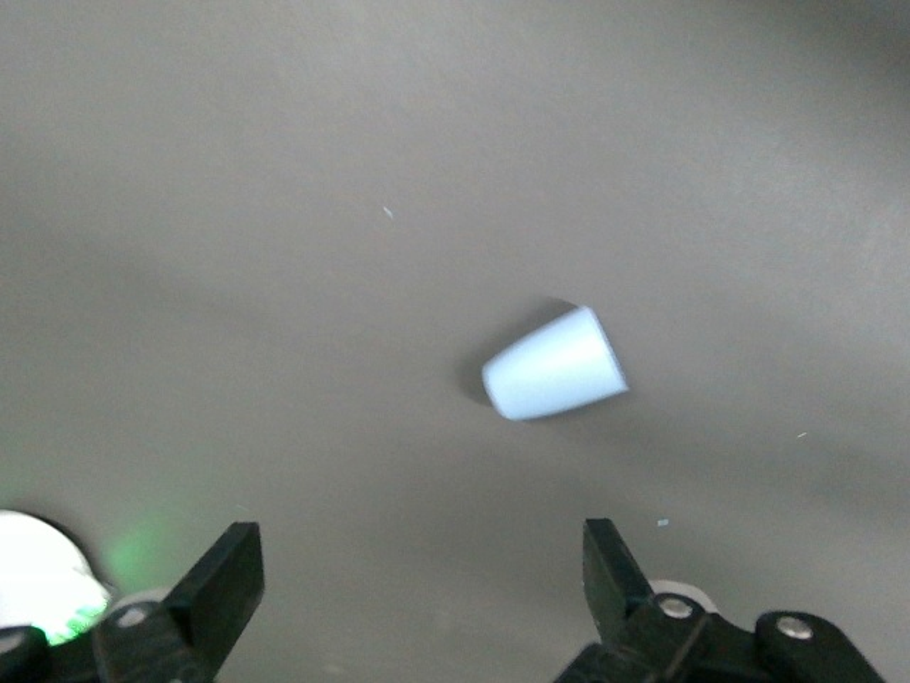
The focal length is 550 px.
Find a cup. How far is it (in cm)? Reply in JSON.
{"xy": [555, 366], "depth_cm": 47.6}
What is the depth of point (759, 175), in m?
0.459
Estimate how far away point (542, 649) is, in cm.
61.0
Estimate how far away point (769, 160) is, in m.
0.455
